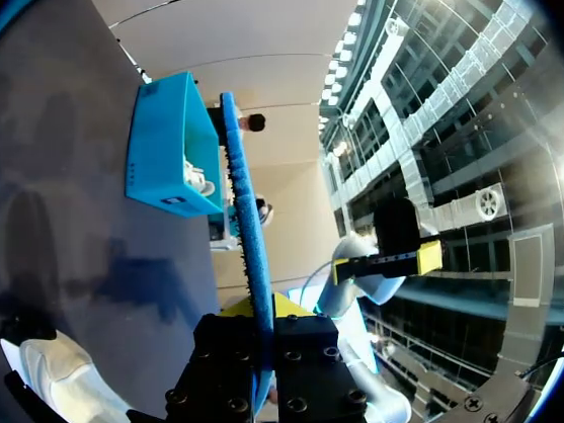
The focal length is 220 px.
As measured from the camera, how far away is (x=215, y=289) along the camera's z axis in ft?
3.10

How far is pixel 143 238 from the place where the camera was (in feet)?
1.33

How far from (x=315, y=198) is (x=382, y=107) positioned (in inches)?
172.69

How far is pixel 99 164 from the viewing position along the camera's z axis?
0.27 metres

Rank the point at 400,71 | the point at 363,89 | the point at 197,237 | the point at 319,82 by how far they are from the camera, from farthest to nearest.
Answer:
the point at 363,89 > the point at 400,71 > the point at 319,82 > the point at 197,237

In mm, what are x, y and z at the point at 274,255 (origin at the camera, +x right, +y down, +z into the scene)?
(-77, 494, 2373)

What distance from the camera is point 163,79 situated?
392 mm

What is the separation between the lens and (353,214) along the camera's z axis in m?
7.69

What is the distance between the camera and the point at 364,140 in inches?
261.66

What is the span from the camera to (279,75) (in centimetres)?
181.6

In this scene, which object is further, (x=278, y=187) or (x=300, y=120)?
(x=278, y=187)

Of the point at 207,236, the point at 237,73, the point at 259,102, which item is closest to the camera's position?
the point at 207,236

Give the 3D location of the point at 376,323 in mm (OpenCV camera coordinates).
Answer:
(3381, 3920, 6310)

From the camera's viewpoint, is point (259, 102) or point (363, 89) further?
point (363, 89)

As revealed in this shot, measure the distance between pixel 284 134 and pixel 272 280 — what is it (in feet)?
5.78

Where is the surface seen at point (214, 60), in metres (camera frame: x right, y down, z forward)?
(-0.579, -1.350, 1.487)

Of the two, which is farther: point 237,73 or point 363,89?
point 363,89

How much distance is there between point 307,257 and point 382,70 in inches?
223.56

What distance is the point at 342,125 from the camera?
24.090ft

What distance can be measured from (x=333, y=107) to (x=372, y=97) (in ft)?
6.17

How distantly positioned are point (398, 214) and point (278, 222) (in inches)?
89.52

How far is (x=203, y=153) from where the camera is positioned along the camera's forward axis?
739 millimetres

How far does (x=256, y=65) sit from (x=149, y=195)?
182.9cm
